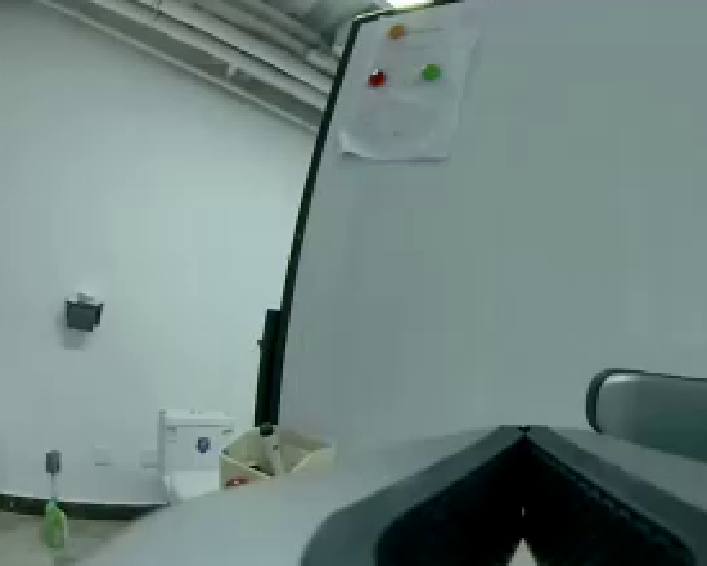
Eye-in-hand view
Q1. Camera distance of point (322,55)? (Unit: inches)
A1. 94 inches

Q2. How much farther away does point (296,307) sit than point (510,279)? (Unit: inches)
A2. 7 inches

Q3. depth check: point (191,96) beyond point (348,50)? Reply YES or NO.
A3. YES

